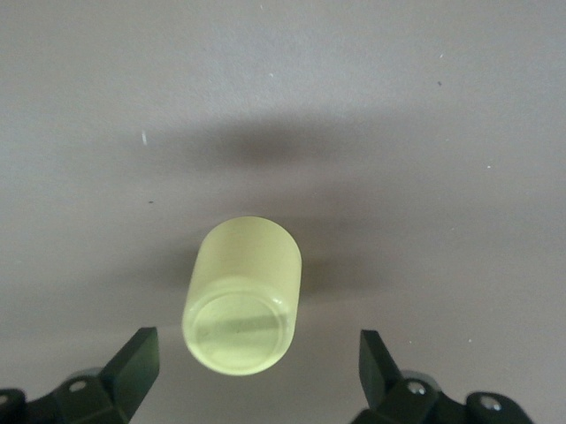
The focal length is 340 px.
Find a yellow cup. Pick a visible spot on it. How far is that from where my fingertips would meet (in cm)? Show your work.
Where the fingertips would meet: pixel (262, 337), depth ≈ 16.4 cm
Yellow cup: pixel (242, 298), depth ≈ 16.4 cm
Ahead = object depth - fingertip depth = 16.4 - 16.4 = 0.0 cm
Right of the fingertips ≈ -1.0 cm
Down from the fingertips ≈ -1.9 cm
Total distance = sqrt(ahead^2 + right^2 + down^2) = sqrt(0.0^2 + (-1.0)^2 + (-1.9)^2) = 2.1 cm
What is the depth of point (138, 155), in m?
0.227
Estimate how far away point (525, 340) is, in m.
0.273
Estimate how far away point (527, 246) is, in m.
0.253
